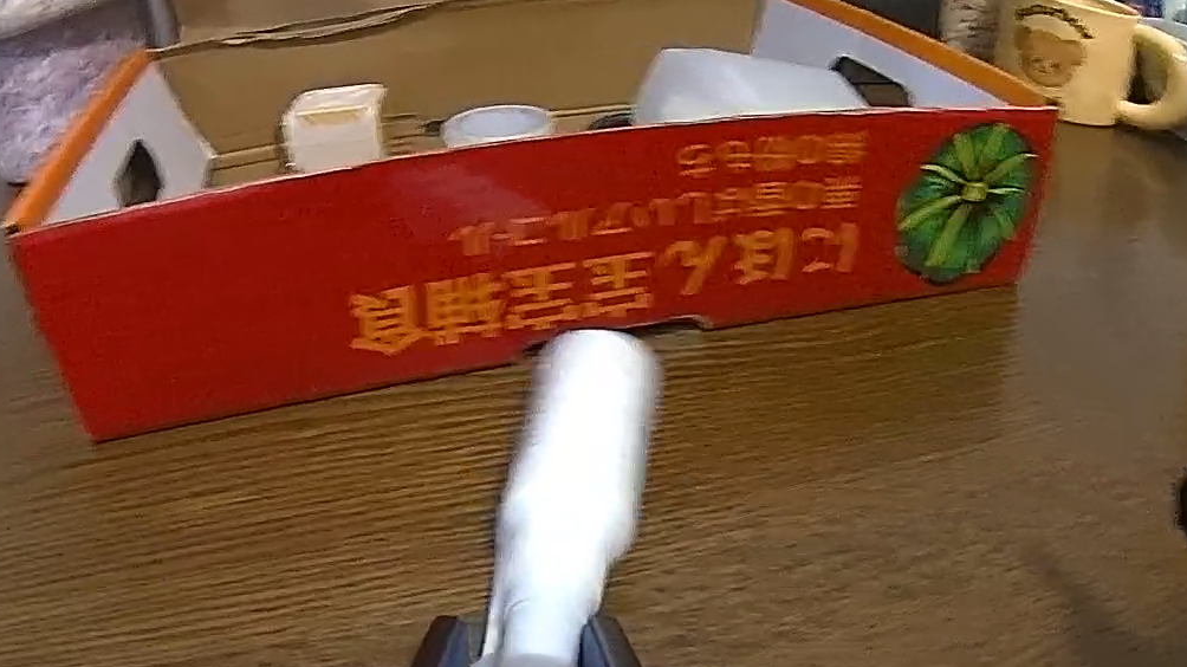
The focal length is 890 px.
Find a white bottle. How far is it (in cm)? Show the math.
Pixel: (575, 496)
Endpoints: (497, 507), (634, 533)
Apparent span = √((634 − 497)² + (533 − 507)²) = 139 px
Actual span ≈ 2.9 cm
Distance from the camera = focal length × actual span ÷ apparent span = 890 × 2.9 ÷ 139 = 18.6 cm
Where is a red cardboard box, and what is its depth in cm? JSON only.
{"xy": [533, 295], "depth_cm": 24.4}
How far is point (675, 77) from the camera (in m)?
0.288
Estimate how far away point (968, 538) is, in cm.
19.3
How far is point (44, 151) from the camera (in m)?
0.425
